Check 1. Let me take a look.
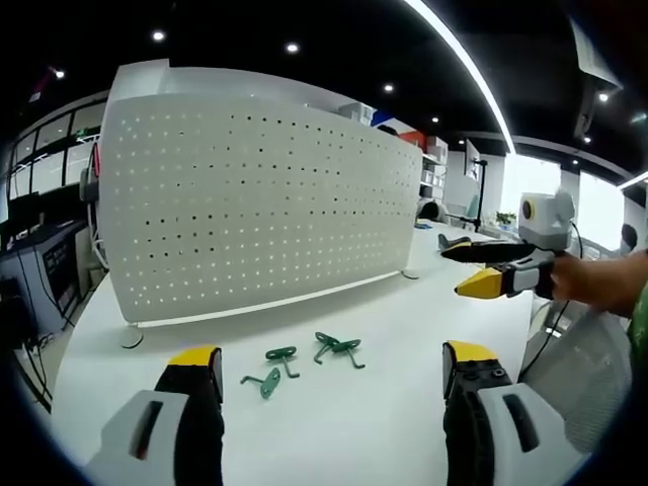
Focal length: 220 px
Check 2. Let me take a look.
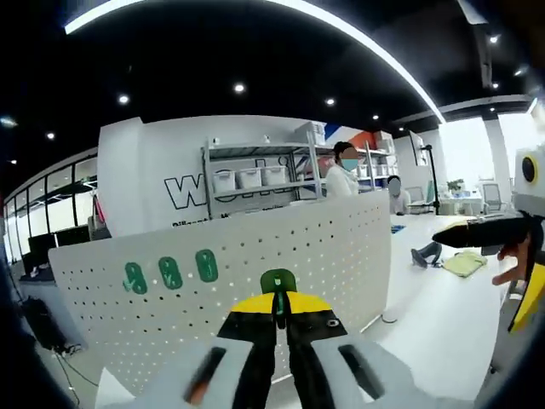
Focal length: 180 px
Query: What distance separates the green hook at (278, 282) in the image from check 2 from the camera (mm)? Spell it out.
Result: one hundred sixteen millimetres
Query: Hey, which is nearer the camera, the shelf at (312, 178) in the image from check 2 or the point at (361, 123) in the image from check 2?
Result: the shelf at (312, 178) in the image from check 2
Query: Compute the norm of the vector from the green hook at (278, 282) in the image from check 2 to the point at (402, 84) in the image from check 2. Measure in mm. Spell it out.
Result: four thousand fifty-five millimetres
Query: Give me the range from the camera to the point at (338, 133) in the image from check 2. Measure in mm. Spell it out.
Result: three thousand five hundred ninety-eight millimetres
